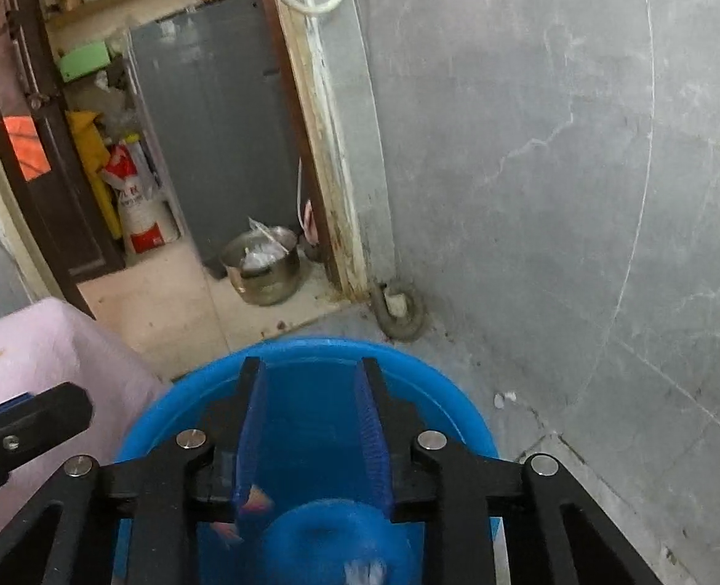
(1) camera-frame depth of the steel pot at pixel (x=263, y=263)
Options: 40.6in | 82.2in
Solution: 40.6in
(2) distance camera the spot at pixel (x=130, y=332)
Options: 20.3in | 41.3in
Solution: 41.3in
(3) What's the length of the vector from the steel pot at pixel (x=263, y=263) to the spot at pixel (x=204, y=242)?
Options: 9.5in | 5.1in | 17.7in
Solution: 9.5in
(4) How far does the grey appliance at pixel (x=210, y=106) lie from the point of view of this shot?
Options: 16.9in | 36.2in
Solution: 36.2in
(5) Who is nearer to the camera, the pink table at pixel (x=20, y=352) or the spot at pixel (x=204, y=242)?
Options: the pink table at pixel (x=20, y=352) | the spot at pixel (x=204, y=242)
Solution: the pink table at pixel (x=20, y=352)
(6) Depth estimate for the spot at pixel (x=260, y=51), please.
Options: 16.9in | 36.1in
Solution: 36.1in
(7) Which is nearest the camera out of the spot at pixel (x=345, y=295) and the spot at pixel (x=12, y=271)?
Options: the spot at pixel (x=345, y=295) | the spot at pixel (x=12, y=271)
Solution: the spot at pixel (x=12, y=271)
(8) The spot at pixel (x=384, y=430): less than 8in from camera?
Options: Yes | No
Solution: Yes
